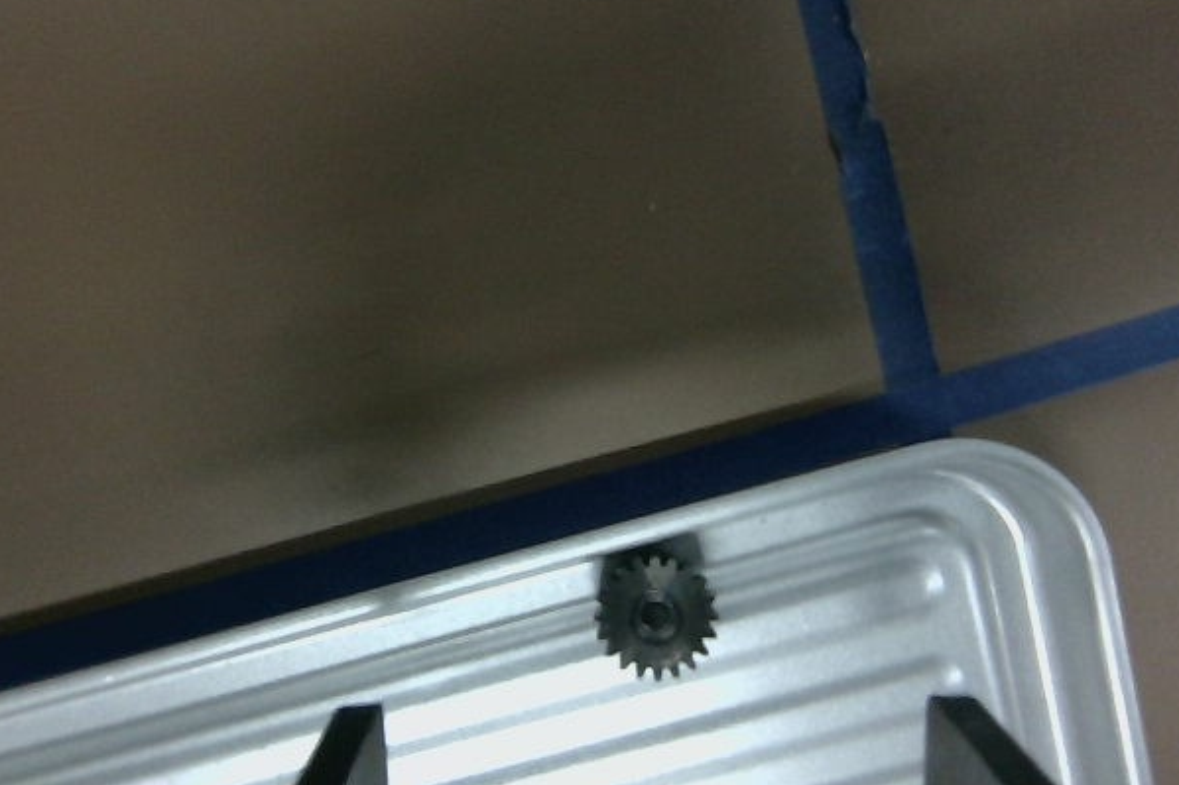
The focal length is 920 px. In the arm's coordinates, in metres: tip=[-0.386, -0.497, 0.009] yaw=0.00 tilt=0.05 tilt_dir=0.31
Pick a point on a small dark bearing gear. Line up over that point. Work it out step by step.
Small dark bearing gear: at (654, 616)
Going straight down, the gripper lands at: (642, 694)
Offset right in the picture ≈ 0.001 m
Offset up in the picture ≈ 0.019 m
Picture right, in the arm's axes = (cos(yaw), sin(yaw)) = (cos(0.00), sin(0.00)) = (1.000, 0.000)
Picture up, in the arm's axes = (-sin(yaw), cos(yaw)) = (0.000, 1.000)
Move = offset right × picture right + offset up × picture up = 0.001 × (1.000, 0.000) + 0.019 × (0.000, 1.000) = (0.001, 0.019) m
Goal = tip + move = (-0.386, -0.497) + (0.001, 0.019) = (-0.385, -0.478) m
Distance to move = √(0.001² + 0.019²) = 0.019 m
Lined up already (within 0.02 m)? 0.019 < 0.02, so yes
